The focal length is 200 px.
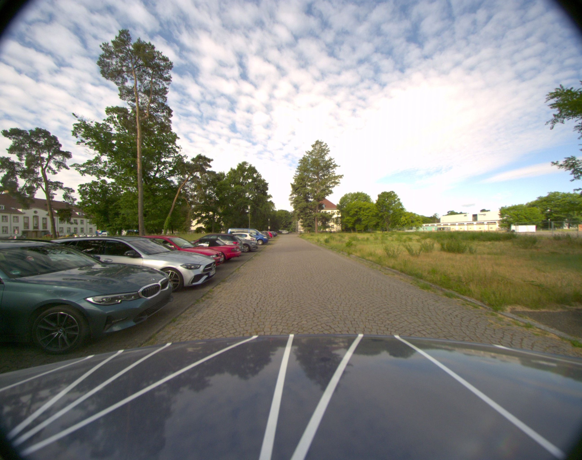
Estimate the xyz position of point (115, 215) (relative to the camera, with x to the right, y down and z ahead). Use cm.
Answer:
(-5189, -490, 6003)

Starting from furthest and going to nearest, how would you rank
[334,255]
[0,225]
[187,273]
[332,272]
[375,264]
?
1. [0,225]
2. [334,255]
3. [375,264]
4. [332,272]
5. [187,273]

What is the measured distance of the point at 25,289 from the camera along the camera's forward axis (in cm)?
288

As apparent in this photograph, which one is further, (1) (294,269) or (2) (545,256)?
(2) (545,256)

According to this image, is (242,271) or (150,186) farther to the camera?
(150,186)

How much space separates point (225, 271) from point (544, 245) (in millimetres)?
19046

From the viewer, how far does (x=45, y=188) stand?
38676 millimetres

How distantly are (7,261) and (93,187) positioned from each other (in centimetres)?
7654

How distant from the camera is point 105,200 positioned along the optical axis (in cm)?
5909

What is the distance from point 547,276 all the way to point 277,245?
18828 millimetres

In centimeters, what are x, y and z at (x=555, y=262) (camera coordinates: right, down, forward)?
(995, 112, 773)

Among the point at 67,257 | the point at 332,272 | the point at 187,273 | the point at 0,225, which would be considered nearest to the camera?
the point at 67,257

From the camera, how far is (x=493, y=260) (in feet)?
28.8

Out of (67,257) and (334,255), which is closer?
(67,257)

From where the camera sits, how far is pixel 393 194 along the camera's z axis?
53.8m

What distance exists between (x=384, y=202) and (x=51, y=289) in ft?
187

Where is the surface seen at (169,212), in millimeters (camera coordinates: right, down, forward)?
(-27767, -4431, 46369)

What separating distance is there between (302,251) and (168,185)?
42.6 m

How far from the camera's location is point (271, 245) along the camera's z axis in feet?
77.8

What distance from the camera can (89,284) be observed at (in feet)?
10.6

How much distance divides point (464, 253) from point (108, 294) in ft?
47.4

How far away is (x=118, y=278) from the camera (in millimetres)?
3696

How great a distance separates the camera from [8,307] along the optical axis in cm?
254
